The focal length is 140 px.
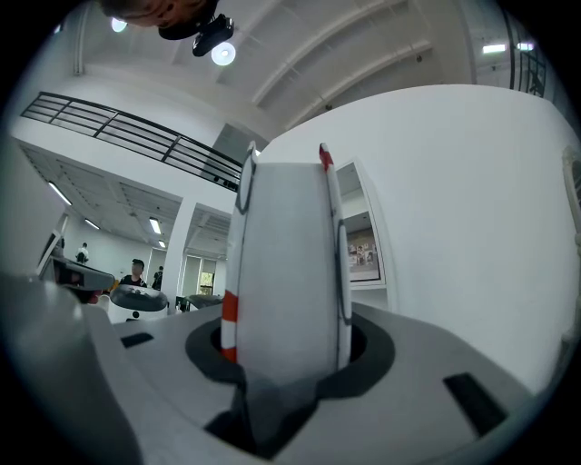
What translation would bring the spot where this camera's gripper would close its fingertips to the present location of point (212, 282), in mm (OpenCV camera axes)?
(-3941, 2631, 6124)

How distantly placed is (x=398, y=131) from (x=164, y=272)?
104.98 inches

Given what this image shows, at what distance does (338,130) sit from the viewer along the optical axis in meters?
1.117

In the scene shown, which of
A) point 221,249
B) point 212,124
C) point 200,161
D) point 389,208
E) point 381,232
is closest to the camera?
point 381,232

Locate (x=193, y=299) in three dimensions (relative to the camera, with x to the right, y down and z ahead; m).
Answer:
(-0.983, 0.703, 1.145)

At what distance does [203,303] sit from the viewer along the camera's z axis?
3.531 ft

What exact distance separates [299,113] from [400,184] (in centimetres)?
449.5

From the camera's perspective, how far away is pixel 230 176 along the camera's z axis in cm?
255.5

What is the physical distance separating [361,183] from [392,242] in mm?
337

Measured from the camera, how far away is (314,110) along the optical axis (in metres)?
3.355

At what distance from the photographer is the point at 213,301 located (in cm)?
114.7

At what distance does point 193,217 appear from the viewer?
245.4cm

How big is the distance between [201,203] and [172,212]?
1.261m

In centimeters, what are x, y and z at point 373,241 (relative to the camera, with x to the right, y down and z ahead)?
(43.7, 5.5, 65.1)

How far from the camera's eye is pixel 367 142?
85.2 cm

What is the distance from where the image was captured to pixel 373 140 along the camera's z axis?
81.5cm

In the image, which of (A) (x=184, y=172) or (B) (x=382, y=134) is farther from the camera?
(A) (x=184, y=172)

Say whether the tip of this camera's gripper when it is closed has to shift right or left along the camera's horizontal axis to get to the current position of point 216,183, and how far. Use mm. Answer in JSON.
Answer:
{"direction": "left", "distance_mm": 1275}

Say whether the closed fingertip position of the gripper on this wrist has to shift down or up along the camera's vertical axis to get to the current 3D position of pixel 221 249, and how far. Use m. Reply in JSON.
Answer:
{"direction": "down", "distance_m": 0.666}

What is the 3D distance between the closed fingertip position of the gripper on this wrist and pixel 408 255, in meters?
0.713

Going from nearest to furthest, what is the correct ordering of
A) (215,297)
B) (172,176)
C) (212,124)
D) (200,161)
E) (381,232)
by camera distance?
1. (381,232)
2. (215,297)
3. (172,176)
4. (200,161)
5. (212,124)

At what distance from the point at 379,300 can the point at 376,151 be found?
37.03 inches

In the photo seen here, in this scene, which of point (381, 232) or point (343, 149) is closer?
point (381, 232)

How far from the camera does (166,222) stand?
2809 mm

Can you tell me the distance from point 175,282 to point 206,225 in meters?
1.767

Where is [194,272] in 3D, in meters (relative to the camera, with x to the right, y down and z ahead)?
(-4.628, 2.061, 5.722)

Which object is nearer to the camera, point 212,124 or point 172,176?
point 172,176
